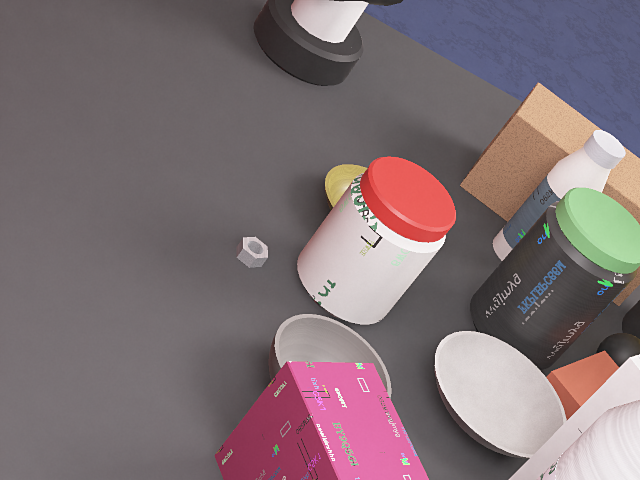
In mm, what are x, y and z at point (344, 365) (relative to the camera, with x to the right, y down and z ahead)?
(14, 72, 801)

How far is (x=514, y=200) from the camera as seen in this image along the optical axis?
3.859 ft

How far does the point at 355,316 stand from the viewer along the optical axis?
3.190 ft

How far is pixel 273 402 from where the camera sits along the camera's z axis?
2.581 ft

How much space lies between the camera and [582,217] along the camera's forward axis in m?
0.990

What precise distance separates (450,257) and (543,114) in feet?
0.508

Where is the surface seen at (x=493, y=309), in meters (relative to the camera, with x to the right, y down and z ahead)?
(0.128, 0.051, 1.035)

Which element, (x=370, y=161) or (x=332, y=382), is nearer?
(x=332, y=382)

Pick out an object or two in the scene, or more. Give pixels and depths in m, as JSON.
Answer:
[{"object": "jar", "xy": [559, 276], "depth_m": 0.993}]

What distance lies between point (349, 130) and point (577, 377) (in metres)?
0.285

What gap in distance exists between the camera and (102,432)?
80.1cm

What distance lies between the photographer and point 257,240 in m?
0.979

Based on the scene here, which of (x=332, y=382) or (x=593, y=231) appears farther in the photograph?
(x=593, y=231)

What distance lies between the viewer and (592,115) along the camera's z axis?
341.4cm

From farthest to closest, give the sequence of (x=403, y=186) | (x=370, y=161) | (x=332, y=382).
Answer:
1. (x=370, y=161)
2. (x=403, y=186)
3. (x=332, y=382)

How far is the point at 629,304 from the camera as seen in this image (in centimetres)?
119.7

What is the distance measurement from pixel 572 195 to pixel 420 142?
0.229 m

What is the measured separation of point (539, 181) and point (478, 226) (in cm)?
6.3
